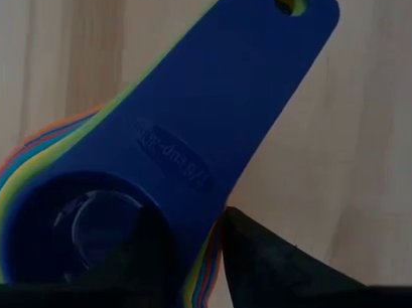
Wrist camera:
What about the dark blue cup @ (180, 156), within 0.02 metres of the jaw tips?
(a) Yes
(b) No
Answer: b
